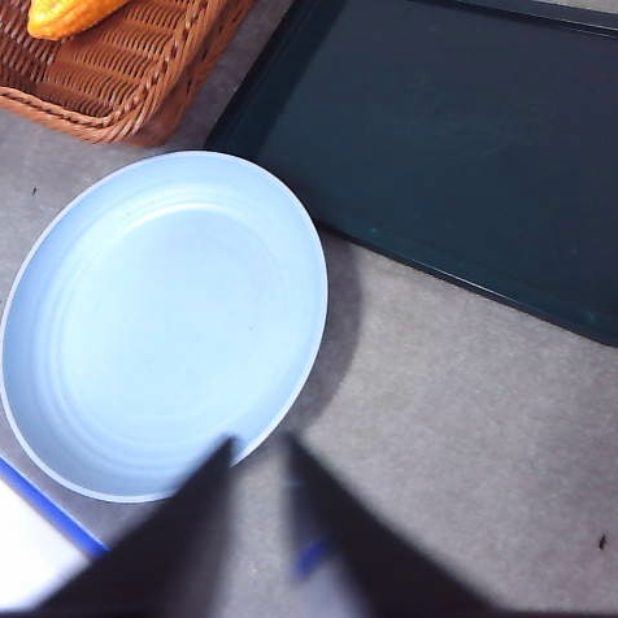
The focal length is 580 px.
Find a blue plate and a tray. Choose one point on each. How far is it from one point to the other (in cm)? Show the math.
Blue plate: at (165, 314), depth ≈ 34.1 cm
Tray: at (477, 142), depth ≈ 30.3 cm
Offset in the image plane ≈ 19.0 cm
Depth offset = 34.1 - 30.3 = 3.8 cm
Straight-line distance = √(offset in the image plane² + depth offset²) = √(19.0² + 3.8²) = 19.4 cm
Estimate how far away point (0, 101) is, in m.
0.373
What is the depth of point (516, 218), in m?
0.283
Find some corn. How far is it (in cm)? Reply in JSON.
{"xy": [56, 20], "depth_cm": 40.3}
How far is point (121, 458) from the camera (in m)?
0.309
